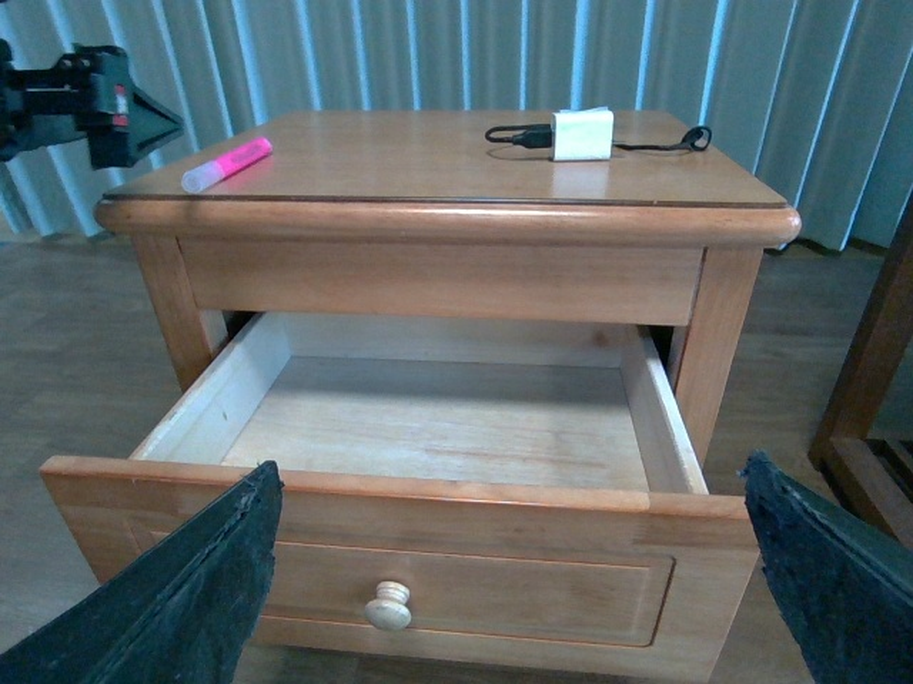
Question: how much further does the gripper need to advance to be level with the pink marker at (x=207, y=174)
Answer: 13.3 in

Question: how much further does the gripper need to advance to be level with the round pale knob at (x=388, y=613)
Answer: 4.2 in

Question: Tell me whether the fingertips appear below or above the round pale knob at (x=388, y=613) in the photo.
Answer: Above

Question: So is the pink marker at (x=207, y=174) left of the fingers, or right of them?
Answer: Left

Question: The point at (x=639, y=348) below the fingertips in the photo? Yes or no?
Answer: No

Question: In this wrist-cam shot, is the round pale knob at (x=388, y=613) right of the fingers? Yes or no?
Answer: No

